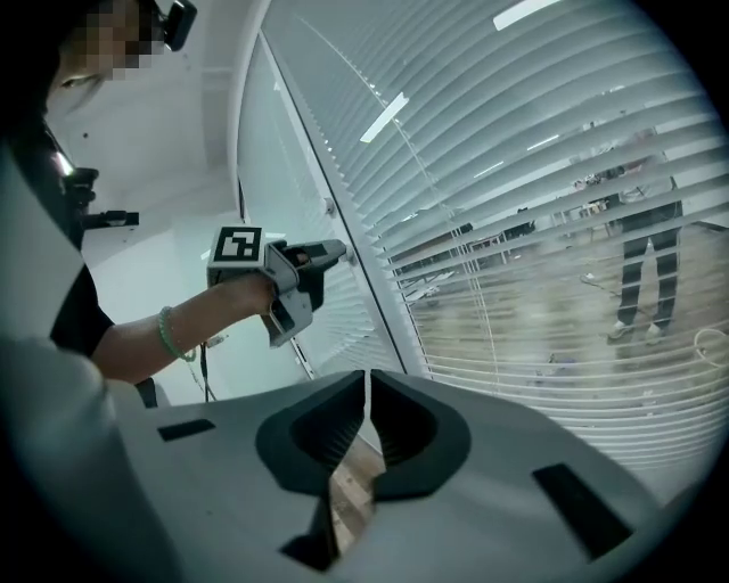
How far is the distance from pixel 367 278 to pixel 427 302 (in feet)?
0.401

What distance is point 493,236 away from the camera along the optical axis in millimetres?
153

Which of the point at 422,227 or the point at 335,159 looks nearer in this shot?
the point at 422,227

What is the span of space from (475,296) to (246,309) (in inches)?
11.32

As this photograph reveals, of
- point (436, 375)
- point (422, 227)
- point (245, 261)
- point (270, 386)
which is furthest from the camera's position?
point (270, 386)

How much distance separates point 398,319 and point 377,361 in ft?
0.648

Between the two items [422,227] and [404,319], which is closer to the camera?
[422,227]

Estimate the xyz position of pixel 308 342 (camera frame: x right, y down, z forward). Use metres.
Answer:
(-0.368, 0.334, 1.047)

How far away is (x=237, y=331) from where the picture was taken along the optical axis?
1728mm

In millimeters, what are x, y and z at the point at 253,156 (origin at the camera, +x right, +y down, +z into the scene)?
(-632, -755, 722)

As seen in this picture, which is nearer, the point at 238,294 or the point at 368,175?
the point at 238,294

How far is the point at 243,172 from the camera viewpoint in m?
1.043

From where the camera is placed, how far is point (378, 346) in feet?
1.355

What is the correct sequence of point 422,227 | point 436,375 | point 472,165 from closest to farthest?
1. point 472,165
2. point 422,227
3. point 436,375

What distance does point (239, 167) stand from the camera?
111.7 centimetres

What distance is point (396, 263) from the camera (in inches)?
10.84

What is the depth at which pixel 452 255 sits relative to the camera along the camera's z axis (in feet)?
0.651

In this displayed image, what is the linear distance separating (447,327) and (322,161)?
1.279 feet

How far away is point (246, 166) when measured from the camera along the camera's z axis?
90.2cm

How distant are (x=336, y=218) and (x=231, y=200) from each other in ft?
9.030

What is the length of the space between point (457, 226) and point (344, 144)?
0.251 m

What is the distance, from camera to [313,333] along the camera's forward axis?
33.78 inches

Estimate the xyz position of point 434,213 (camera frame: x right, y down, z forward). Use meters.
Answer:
(0.086, -0.095, 0.195)
